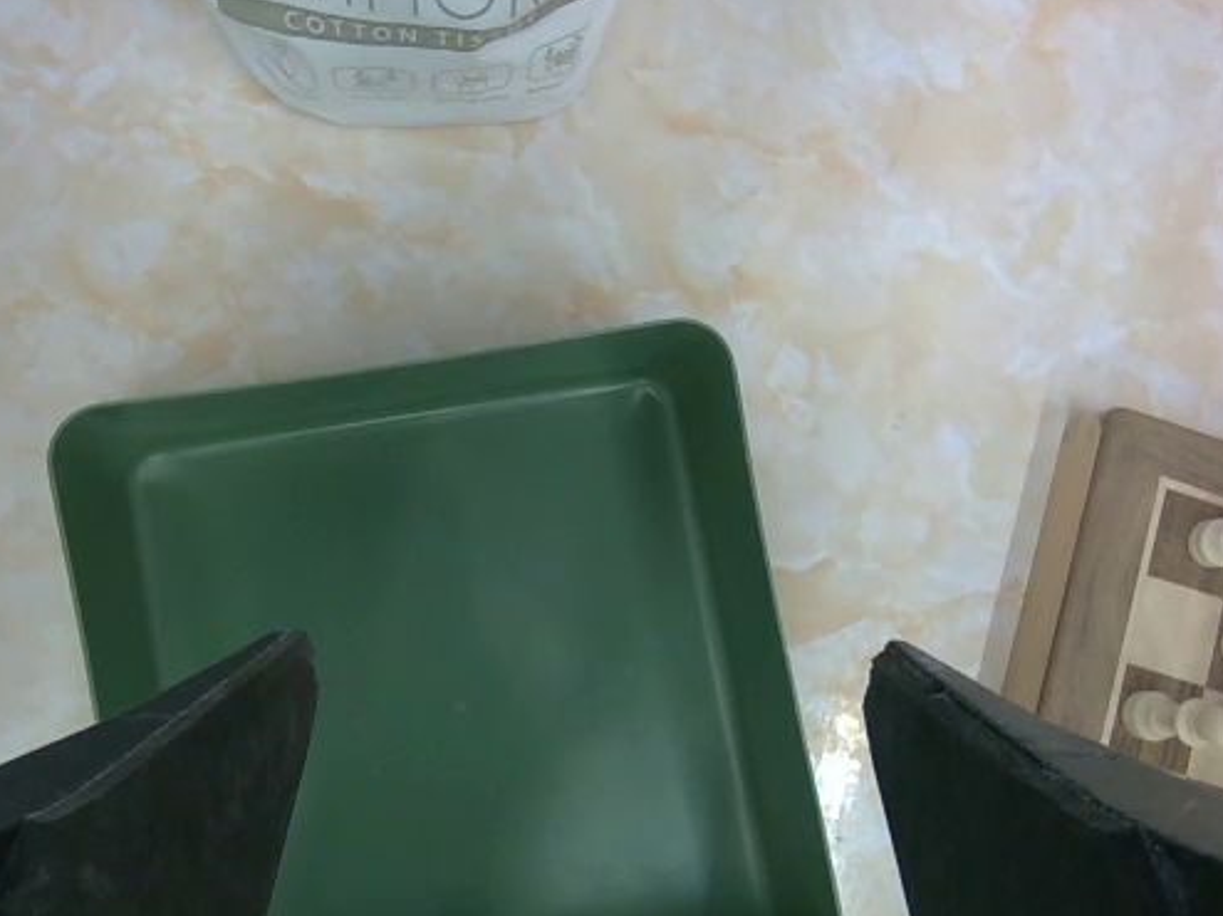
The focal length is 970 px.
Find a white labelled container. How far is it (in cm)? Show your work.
Position in the image: (412, 23)
Endpoints: (229, 37), (600, 37)
Apparent size = 600 - 229 = 371 px
Actual size ≈ 10.7 cm
Distance = focal length · actual size / apparent size = 970 · 10.7 / 371 = 28.0 cm
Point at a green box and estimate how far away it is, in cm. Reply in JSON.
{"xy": [444, 691], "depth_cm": 30.7}
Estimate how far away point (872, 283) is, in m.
0.339
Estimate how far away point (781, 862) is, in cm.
30.0
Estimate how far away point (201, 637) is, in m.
0.298
